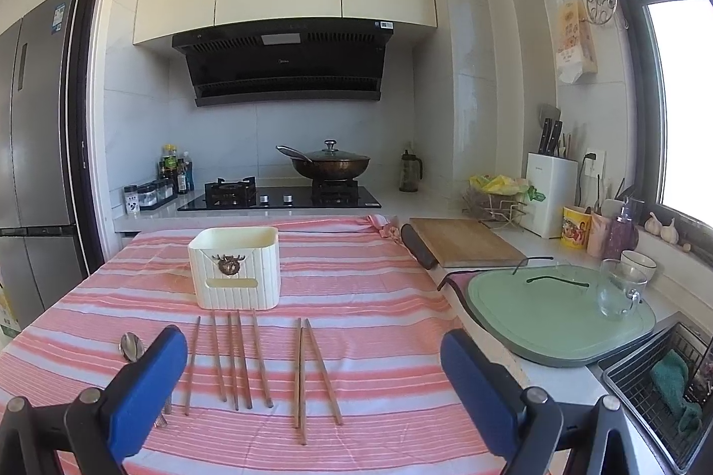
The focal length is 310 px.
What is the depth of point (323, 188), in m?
1.20
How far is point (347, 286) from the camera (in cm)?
64.1
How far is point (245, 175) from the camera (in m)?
1.53
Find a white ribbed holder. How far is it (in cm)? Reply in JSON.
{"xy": [233, 262], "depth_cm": 52.3}
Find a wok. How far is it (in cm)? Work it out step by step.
Location: (330, 164)
Endpoints: (292, 161), (369, 158)
Apparent size = √((369 − 292)² + (161 − 158)²) = 77 px
Actual size ≈ 30.2 cm
Depth = focal length × actual size / apparent size = 310 × 30.2 / 77 = 121.6 cm
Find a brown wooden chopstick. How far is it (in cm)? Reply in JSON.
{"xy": [333, 399], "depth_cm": 35.0}
